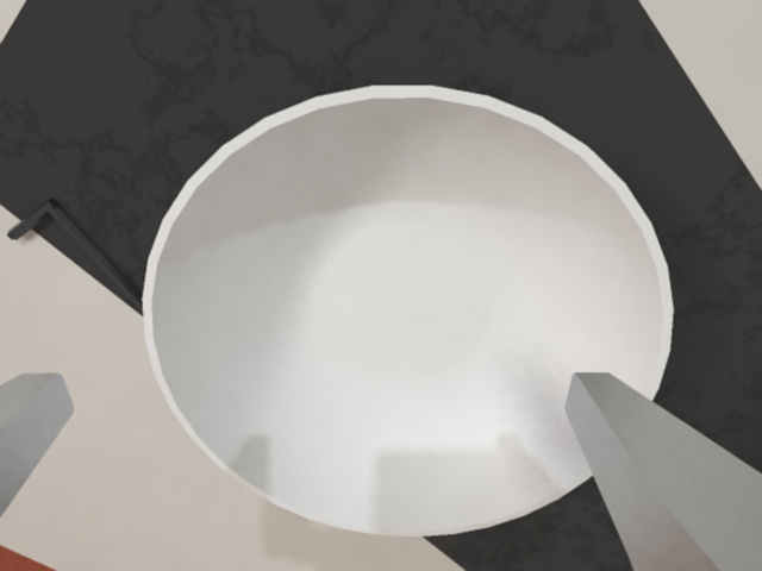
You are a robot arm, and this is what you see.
**how far ahead along the gripper direction is the bowl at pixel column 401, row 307
Report lengths in cm. Number only.**
10.4

**gripper axis vs point column 562, row 221: inside 5 cm?**
no

**Distance of point column 108, row 303 from the gripper fingertips (cm)? Number only.**
16.7

